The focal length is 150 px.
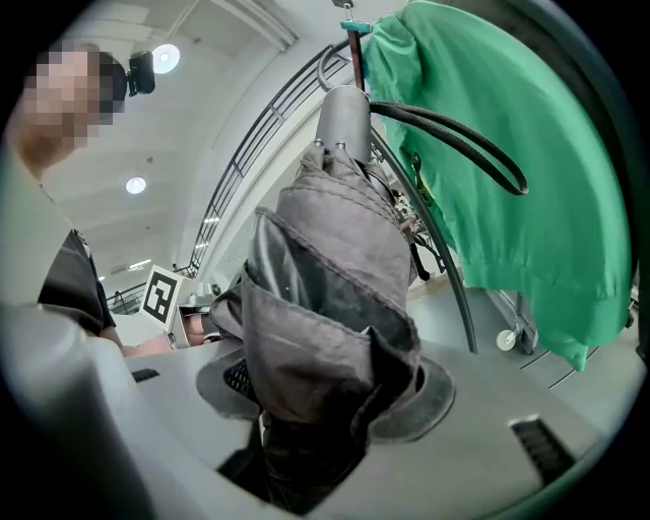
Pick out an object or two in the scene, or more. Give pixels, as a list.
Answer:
- green jacket [510,149]
- folded black umbrella [334,273]

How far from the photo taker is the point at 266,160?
1930 mm

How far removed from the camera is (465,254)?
1.087ft

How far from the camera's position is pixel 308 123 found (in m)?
1.626

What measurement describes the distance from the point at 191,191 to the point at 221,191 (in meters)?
1.362

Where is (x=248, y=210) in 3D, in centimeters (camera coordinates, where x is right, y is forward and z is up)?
(-135.0, 244.1, 80.9)

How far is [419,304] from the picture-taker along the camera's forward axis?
1737 mm

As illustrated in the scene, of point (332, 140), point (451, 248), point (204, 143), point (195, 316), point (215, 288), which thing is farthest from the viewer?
point (204, 143)

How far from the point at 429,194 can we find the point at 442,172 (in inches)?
3.96

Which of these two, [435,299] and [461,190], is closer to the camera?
[461,190]

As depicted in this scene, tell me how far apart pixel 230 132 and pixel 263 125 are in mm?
942

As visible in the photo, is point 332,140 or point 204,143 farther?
point 204,143

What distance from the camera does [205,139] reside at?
2382mm

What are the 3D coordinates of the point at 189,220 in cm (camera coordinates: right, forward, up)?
(-410.9, 365.2, 109.4)

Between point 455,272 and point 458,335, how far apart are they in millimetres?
1114

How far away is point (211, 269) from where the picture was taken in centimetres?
359.6

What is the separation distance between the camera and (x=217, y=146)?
2.474m

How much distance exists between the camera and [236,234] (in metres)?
2.741
